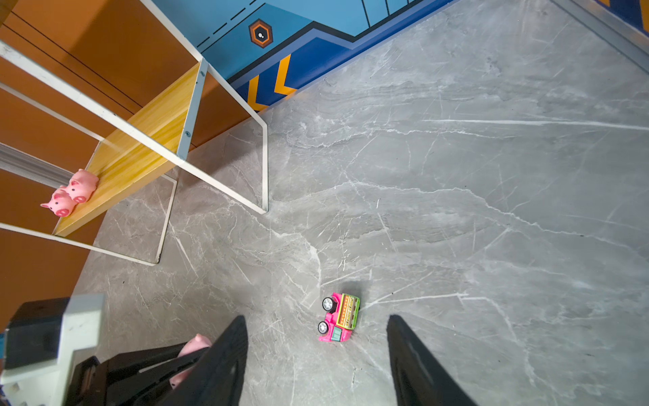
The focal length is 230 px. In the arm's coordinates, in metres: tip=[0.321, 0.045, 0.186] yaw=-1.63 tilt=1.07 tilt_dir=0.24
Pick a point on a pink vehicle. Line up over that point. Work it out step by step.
Pink vehicle: at (338, 318)
Going straight down, the gripper lands at: (396, 332)
Error right in the image ≈ -0.051 m
Error up in the image ≈ 0.012 m
Image right, in the arm's axes = (cos(yaw), sin(yaw)) = (cos(-1.63), sin(-1.63)) = (-0.059, -0.998)
Image up, in the arm's axes = (-sin(yaw), cos(yaw)) = (0.998, -0.059)
Move = error right × image right + error up × image up = -0.051 × (-0.059, -0.998) + 0.012 × (0.998, -0.059) = (0.015, 0.050) m
Target = tip + move = (0.321, 0.045) + (0.015, 0.050) = (0.336, 0.095) m
Length of the move = √(0.015² + 0.050²) = 0.052 m
Lined up before the move (within 0.02 m)? 0.052 ≥ 0.02, so no
